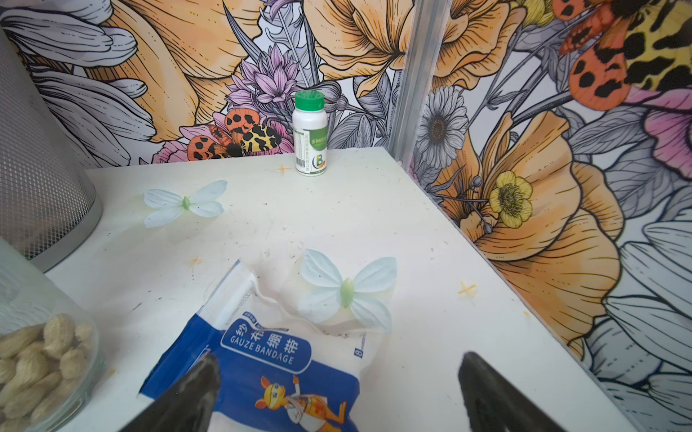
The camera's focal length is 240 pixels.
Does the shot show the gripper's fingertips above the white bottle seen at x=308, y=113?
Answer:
no
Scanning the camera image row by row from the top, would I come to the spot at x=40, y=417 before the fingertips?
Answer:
no
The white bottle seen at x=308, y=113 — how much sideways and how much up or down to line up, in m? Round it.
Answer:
0.05 meters left, then 0.07 meters up
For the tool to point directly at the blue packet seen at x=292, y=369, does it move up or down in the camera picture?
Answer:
down
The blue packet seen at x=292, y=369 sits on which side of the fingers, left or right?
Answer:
left
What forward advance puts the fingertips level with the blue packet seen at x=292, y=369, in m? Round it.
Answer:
~0.03 meters
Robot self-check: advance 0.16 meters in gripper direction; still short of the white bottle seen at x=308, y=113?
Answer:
yes
